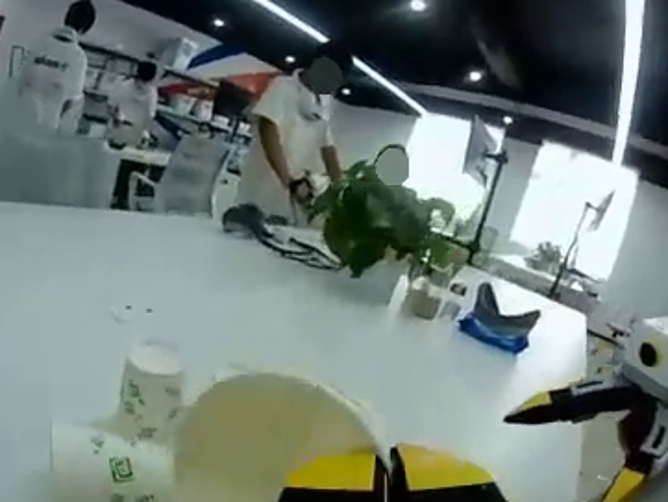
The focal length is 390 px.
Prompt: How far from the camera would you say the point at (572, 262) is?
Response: It's roughly 297 cm from the lens.

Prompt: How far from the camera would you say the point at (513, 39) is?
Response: It's roughly 334 cm from the lens.

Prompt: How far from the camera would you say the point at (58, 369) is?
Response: It's roughly 33 cm from the lens.

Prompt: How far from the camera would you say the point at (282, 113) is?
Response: It's roughly 170 cm from the lens.

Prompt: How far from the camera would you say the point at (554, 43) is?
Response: It's roughly 302 cm from the lens.

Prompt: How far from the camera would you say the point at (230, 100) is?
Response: It's roughly 398 cm from the lens.

